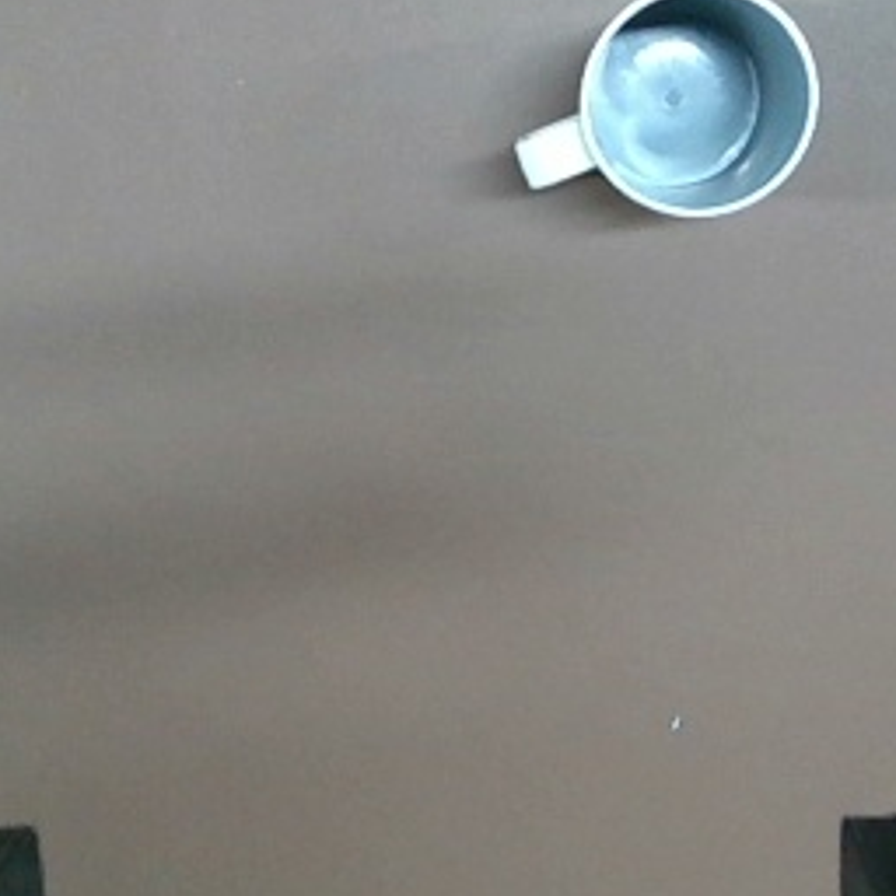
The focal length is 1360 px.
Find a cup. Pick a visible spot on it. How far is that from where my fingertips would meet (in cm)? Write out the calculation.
Where the fingertips would meet: at (448, 841), depth ≈ 16.4 cm
Cup: at (694, 117), depth ≈ 56.0 cm
Forward = object depth - fingertip depth = 56.0 - 16.4 = 39.6 cm
Right of the fingertips ≈ 7.6 cm
Down from the fingertips ≈ -15.5 cm
Straight-line distance = sqrt(forward^2 + right^2 + down^2) = sqrt(39.6^2 + 7.6^2 + (-15.5)^2) = 43.2 cm
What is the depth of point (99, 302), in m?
0.585
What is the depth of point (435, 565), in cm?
60.7
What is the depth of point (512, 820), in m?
0.631
